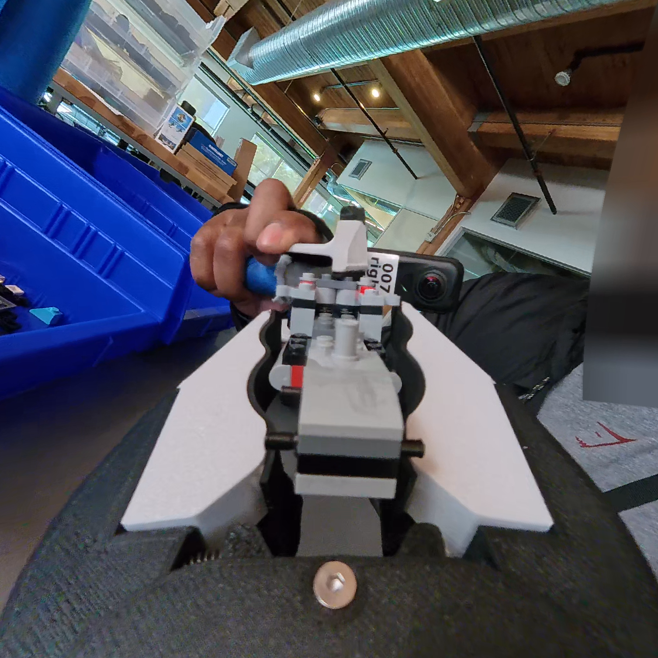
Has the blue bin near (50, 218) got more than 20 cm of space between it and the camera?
yes
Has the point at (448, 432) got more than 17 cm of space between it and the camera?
no
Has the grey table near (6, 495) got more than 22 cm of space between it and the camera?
no
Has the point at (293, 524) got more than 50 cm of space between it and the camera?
no
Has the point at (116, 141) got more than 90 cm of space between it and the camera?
yes
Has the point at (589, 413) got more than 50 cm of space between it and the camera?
no
